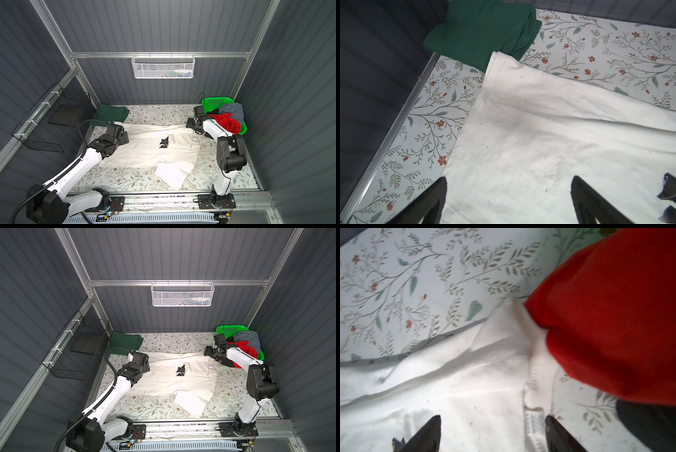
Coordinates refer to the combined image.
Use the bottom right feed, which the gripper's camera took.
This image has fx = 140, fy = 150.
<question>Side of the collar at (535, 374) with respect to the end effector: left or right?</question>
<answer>Right, that's it.</answer>
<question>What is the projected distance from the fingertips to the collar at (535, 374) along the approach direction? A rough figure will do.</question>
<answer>Close to 7cm.</answer>
